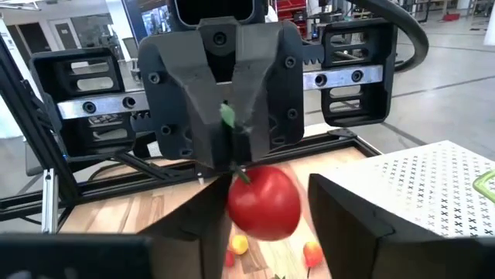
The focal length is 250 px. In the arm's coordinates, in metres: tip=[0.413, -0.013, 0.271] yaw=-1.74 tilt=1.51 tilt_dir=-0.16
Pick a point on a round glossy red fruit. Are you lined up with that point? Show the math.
Round glossy red fruit: at (264, 202)
Where the gripper would land if lowered straight down: (271, 183)
Gap right in the image ~ -0.003 m
Gap up in the image ~ -0.025 m
Image right, in the arm's axes = (cos(yaw), sin(yaw)) = (cos(-1.74), sin(-1.74)) = (-0.168, -0.986)
Image up, in the arm's axes = (-sin(yaw), cos(yaw)) = (0.986, -0.168)
Move = gap right * image right + gap up * image up = -0.003 * (-0.168, -0.986) + (-0.025) * (0.986, -0.168) = (-0.024, 0.007) m
New position = tip + move = (0.413, -0.013) + (-0.024, 0.007) = (0.389, -0.006) m
Length of the move = sqrt((-0.024)**2 + 0.007**2) = 0.025 m
Lined up (within 0.02 m)? 0.025 >= 0.02, so no
